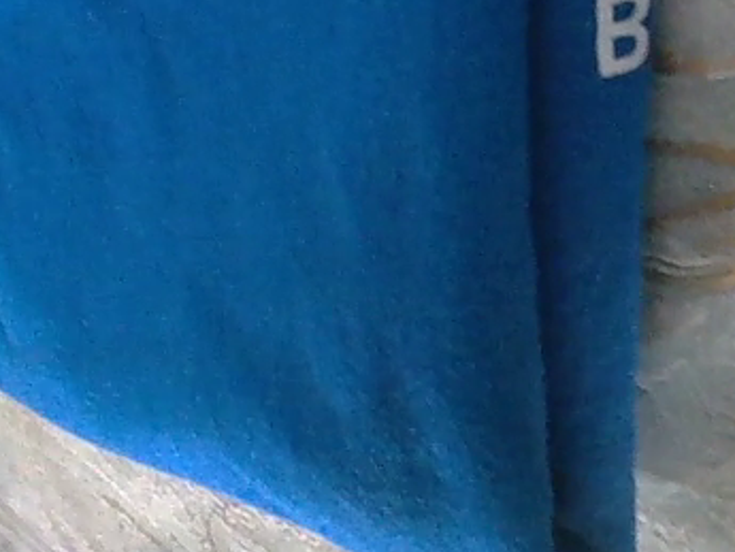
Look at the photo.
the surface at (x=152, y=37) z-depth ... 0.107 meters.
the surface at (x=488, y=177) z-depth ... 0.080 meters.
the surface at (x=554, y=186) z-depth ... 0.081 meters.
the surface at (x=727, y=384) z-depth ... 0.087 meters.
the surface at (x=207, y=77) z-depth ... 0.103 meters.
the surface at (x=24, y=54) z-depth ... 0.123 meters.
